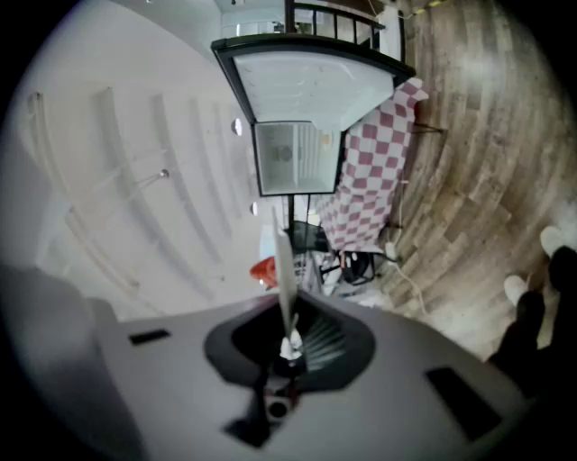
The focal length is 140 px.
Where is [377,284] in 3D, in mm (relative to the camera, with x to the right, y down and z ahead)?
(1084, 706, 1465)

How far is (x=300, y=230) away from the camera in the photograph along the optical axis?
1413 millimetres

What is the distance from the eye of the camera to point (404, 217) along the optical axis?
1004mm

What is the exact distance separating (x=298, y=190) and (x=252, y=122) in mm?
416

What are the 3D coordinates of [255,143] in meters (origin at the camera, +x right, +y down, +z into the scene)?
(-0.165, -0.398, 0.571)

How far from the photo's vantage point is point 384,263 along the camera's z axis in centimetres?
132.3

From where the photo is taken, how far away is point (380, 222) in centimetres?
84.5

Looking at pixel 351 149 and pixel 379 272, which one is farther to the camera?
pixel 379 272

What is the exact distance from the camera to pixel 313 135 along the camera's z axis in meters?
0.73

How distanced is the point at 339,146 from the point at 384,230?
3.591 feet

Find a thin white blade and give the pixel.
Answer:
(282, 274)

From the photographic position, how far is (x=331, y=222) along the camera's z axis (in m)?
0.94

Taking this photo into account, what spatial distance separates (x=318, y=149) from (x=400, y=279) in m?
1.39

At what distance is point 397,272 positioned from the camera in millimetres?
1132

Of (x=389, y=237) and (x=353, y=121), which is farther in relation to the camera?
(x=389, y=237)

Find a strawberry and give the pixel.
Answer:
(265,270)

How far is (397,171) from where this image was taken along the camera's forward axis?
60.6cm

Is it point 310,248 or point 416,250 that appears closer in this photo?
point 416,250

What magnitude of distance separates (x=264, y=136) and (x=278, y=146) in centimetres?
10.1
